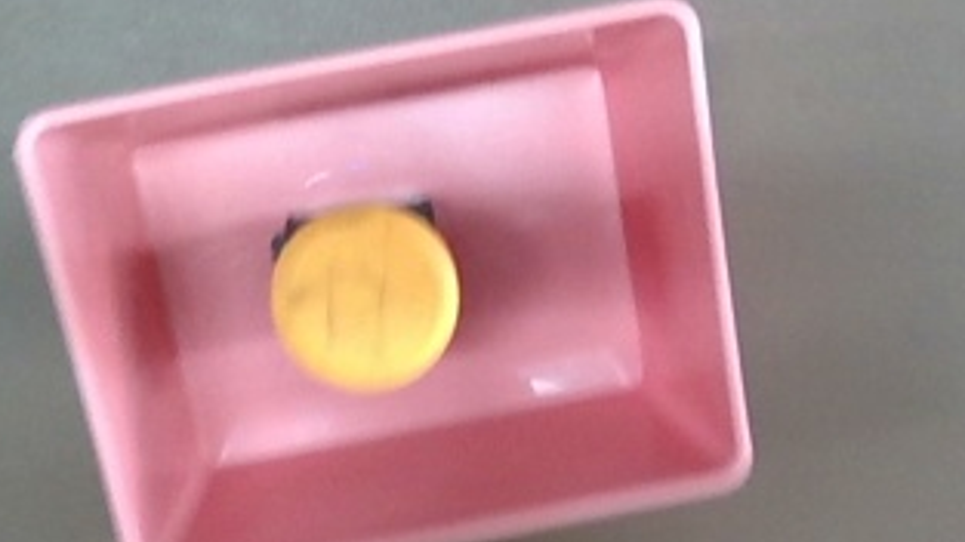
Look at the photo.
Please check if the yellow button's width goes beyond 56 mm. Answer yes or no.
No.
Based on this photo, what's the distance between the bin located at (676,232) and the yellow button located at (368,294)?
84 mm.
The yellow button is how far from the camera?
247 mm.
